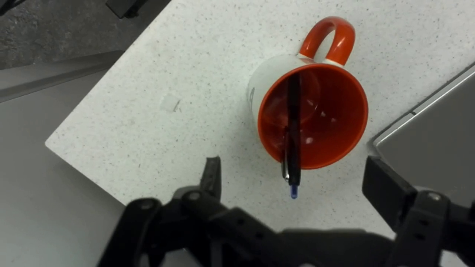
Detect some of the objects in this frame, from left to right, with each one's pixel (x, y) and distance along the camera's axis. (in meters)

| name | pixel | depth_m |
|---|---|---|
| black pen | [292, 148] | 0.214 |
| red and white mug | [334, 112] | 0.248 |
| gray laptop | [432, 146] | 0.300 |

